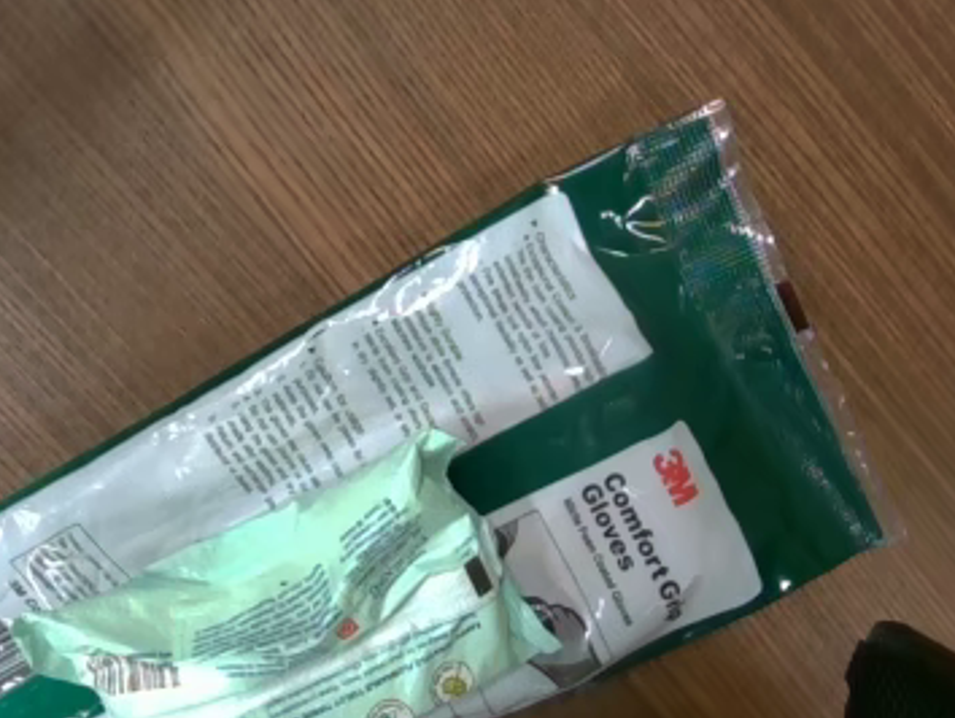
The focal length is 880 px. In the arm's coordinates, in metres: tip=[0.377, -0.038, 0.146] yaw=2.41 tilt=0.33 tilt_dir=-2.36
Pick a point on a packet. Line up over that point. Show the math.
Packet: pixel (586, 341)
Where the gripper would land: (379, 424)
Error right in the image ≈ 0.057 m
Error up in the image ≈ 0.024 m
Image right, in the arm's axes = (cos(yaw), sin(yaw)) = (cos(2.41), sin(2.41)) = (-0.744, 0.668)
Image up, in the arm's axes = (-sin(yaw), cos(yaw)) = (-0.668, -0.744)
Move = error right · image right + error up · image up = 0.057 · (-0.744, 0.668) + 0.024 · (-0.668, -0.744) = (-0.058, 0.020) m
Goal = tip + move = (0.377, -0.038) + (-0.058, 0.020) = (0.319, -0.018) m
Distance to move = √((-0.058)² + 0.020²) = 0.061 m
Lined up already (within 0.02 m)? 0.061 ≥ 0.02, so no
